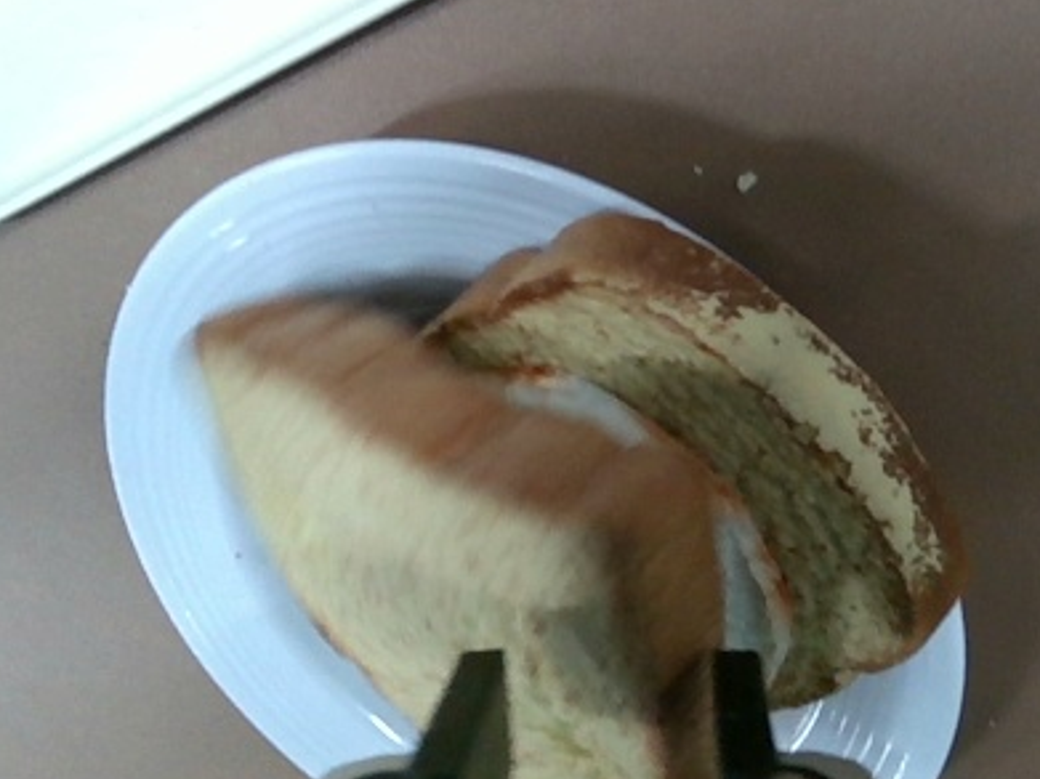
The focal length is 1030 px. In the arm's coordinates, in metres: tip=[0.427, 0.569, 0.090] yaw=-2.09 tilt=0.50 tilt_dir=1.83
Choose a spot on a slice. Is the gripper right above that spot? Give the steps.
Slice: pixel (437, 517)
Where the gripper would land: (608, 702)
Gap right in the picture ≈ -0.029 m
Gap up in the picture ≈ 0.027 m
Picture right, in the arm's axes = (cos(yaw), sin(yaw)) = (cos(-2.09), sin(-2.09)) = (-0.496, -0.868)
Picture up, in the arm's axes = (-sin(yaw), cos(yaw)) = (0.868, -0.496)
Move = gap right × picture right + gap up × picture up = -0.029 × (-0.496, -0.868) + 0.027 × (0.868, -0.496) = (0.038, 0.012) m
Target = tip + move = (0.427, 0.569) + (0.038, 0.012) = (0.465, 0.581) m
Length of the move = √(0.038² + 0.012²) = 0.040 m
Lined up (within 0.02 m)? 0.040 ≥ 0.02, so no
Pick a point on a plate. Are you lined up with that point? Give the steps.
Plate: pixel (347, 216)
Where the gripper would land: (608, 702)
Gap right in the picture ≈ -0.077 m
Gap up in the picture ≈ 0.055 m
Picture right, in the arm's axes = (cos(yaw), sin(yaw)) = (cos(-2.09), sin(-2.09)) = (-0.496, -0.868)
Picture up, in the arm's axes = (-sin(yaw), cos(yaw)) = (0.868, -0.496)
Move = gap right × picture right + gap up × picture up = -0.077 × (-0.496, -0.868) + 0.055 × (0.868, -0.496) = (0.086, 0.040) m
Target = tip + move = (0.427, 0.569) + (0.086, 0.040) = (0.513, 0.609) m
Length of the move = √(0.086² + 0.040²) = 0.095 m
Lined up (within 0.02 m)? 0.095 ≥ 0.02, so no
